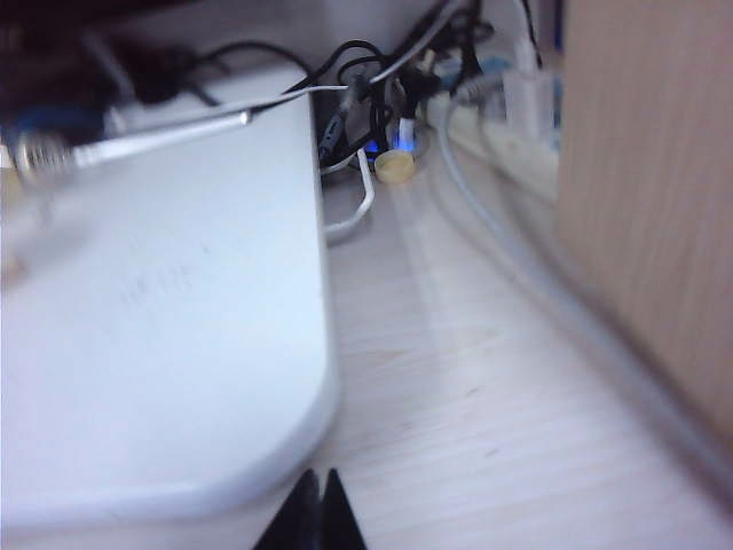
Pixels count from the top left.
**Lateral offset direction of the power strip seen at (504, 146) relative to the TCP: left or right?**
right

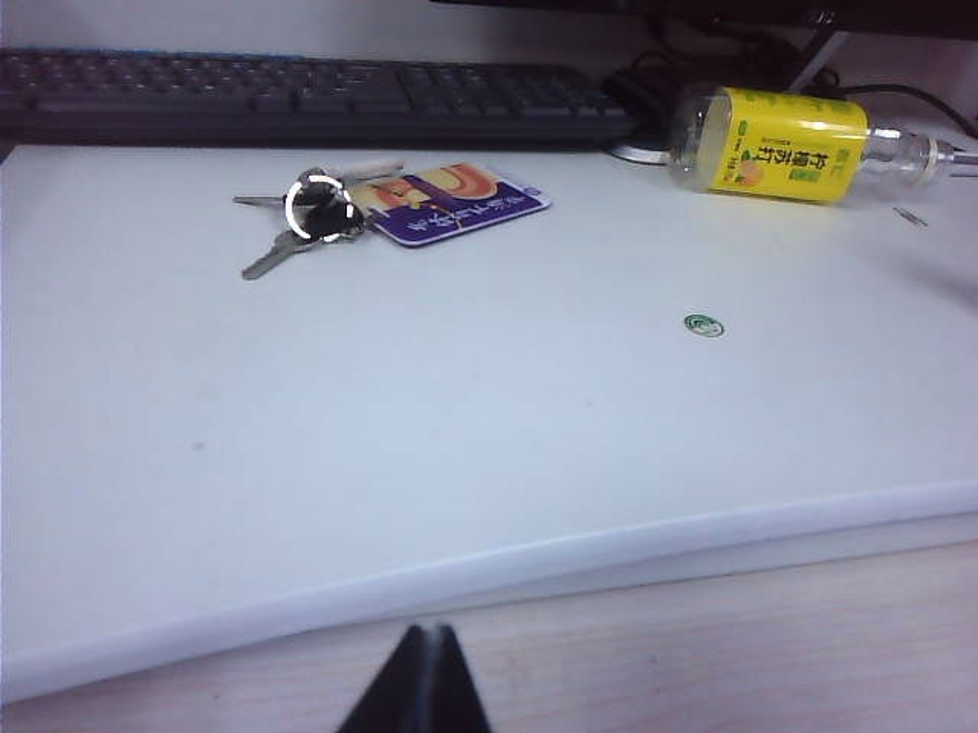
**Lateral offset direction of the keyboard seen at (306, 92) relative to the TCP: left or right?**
left

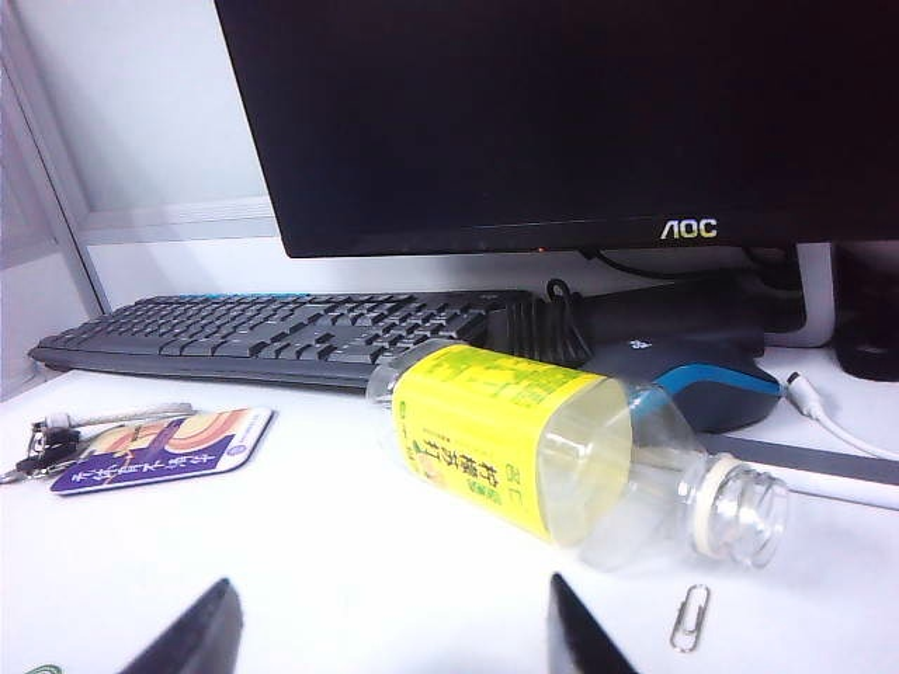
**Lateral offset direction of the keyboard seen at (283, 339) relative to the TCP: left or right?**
left

